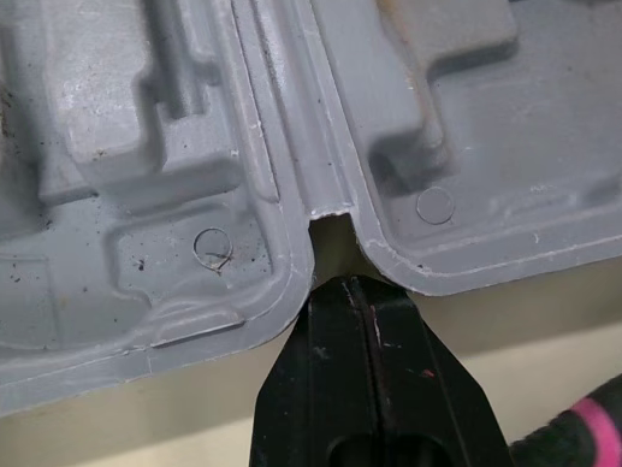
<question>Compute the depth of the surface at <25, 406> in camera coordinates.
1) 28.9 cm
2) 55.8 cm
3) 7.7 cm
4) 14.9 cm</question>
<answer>3</answer>
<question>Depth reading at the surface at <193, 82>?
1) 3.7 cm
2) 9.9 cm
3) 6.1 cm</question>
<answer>2</answer>
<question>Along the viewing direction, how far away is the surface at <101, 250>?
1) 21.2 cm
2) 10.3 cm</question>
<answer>2</answer>
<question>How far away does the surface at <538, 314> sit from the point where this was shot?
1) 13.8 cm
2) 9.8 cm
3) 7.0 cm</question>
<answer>2</answer>
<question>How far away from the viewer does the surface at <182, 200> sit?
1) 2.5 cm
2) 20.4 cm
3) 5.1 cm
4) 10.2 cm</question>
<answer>4</answer>
